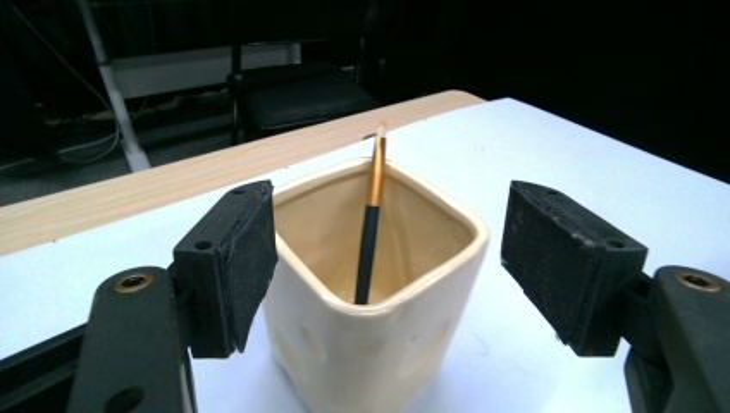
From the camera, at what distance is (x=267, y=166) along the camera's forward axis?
0.41m

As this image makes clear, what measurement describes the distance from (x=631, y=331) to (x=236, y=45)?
0.95 m

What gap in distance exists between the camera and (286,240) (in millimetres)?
185

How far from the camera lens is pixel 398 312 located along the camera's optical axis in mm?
127

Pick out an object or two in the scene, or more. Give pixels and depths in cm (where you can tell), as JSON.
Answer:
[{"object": "black-and-gold brush", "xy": [371, 226], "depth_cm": 18.7}, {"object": "cream cup", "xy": [379, 293]}]

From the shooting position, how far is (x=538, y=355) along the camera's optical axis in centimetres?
23.5

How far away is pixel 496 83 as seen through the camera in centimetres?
132.5

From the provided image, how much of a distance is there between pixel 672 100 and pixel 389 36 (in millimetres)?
748

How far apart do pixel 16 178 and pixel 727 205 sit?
1923mm

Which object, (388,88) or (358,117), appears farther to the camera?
(388,88)

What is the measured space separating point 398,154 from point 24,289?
0.34 meters

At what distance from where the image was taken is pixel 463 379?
0.22 meters

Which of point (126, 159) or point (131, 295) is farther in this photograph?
point (126, 159)

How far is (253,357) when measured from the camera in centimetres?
22.1

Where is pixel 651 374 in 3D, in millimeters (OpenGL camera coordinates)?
(50, -29, -65)

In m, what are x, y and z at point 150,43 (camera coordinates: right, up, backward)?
(-0.908, 0.691, -1.569)

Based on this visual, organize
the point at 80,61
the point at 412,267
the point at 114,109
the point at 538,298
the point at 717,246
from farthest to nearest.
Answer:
the point at 80,61
the point at 114,109
the point at 717,246
the point at 412,267
the point at 538,298

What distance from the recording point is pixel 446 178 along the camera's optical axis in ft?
1.27
